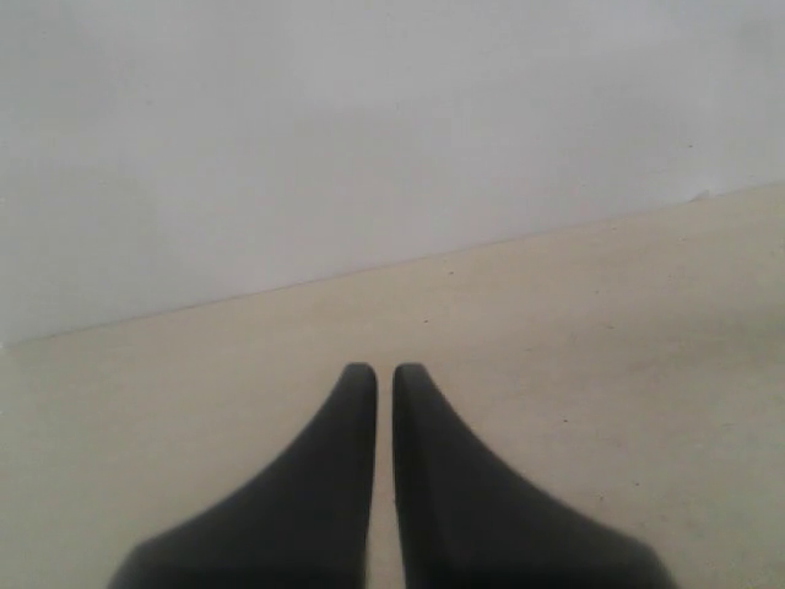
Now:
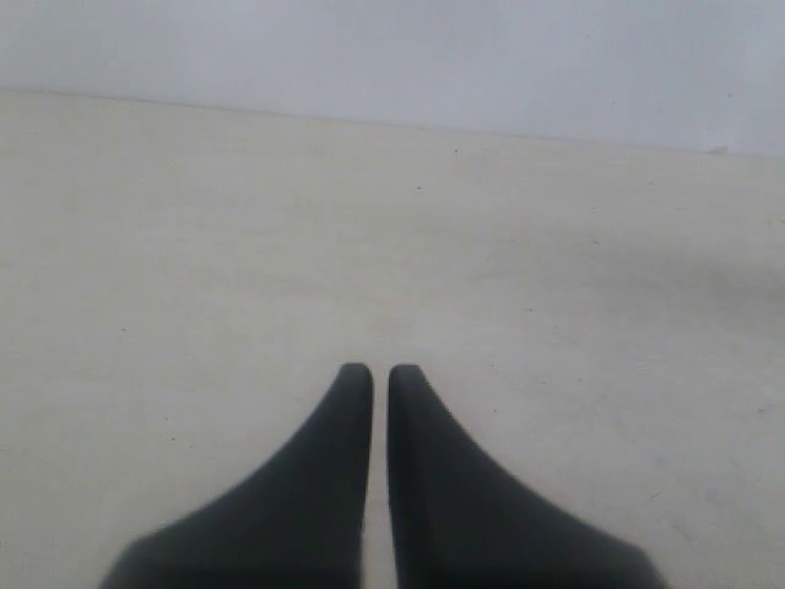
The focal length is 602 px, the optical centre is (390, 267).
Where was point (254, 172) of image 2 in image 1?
[271, 356]
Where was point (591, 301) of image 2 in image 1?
[626, 399]
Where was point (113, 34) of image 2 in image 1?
[120, 267]
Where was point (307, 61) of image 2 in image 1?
[296, 239]
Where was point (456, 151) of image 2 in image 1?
[455, 278]
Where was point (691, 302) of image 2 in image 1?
[726, 373]
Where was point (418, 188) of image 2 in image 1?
[428, 327]
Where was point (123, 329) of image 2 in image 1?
hidden
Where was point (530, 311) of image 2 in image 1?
[568, 428]
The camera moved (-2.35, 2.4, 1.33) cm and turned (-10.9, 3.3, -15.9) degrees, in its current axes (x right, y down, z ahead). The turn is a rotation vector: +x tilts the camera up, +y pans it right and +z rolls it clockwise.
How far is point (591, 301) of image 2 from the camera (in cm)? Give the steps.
Match in image 1: (626, 399)
Lens distortion: small
Corrected for the turn = (626, 399) rotated by (10.9, -3.3, 15.9) degrees = (553, 334)
Shift in x = 553 − 591 = -38 px
Pixels from centre = 553 − 390 = 163 px
Depth = (focal length × move right − pixels from centre × move ahead) / shift = (602 × (-2.35) − 163 × 1.33) / (-38) = (-1414.7 − 216.79) / (-38) = -1631.49 / (-38) = 42.9 cm
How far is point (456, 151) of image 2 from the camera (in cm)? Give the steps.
Match in image 1: (455, 278)
Lens distortion: small
Corrected for the turn = (455, 278) rotated by (10.9, -3.3, 15.9) degrees = (431, 177)
Shift in y = 177 − 151 = 26 px
Pixels from centre = 177 − 267 = -90 px
Depth = (focal length × move down − pixels from centre × move ahead) / shift = (602 × 2.4 − (-90) × 1.33) / 26 = (1444.8 − (-119.7)) / 26 = 1564.5 / 26 = 60.2 cm
